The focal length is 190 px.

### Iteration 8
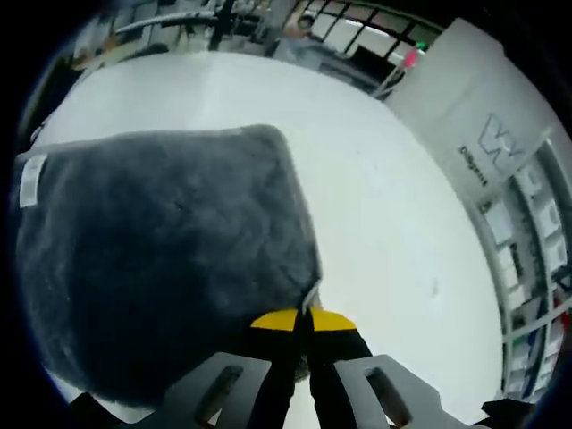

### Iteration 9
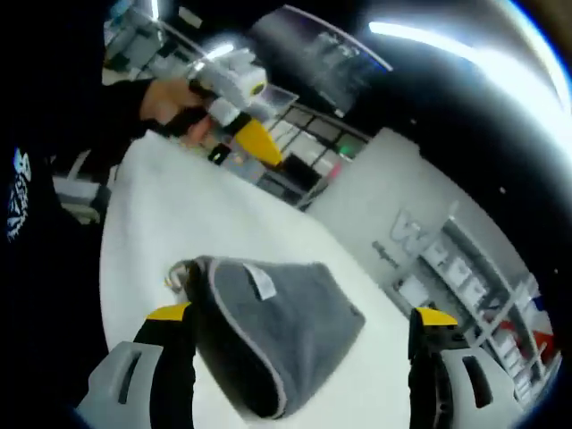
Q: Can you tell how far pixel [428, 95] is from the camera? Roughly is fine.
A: about 158cm
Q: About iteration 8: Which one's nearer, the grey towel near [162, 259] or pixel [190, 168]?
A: the grey towel near [162, 259]
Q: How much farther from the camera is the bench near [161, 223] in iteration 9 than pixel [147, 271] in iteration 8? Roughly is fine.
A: 13cm
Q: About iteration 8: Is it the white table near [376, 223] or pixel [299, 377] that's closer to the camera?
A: pixel [299, 377]
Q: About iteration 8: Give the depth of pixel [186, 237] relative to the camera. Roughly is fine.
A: about 10cm
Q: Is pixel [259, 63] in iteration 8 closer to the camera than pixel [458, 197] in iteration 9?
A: yes
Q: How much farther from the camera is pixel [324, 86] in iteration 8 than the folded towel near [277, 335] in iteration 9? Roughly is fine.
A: 27cm
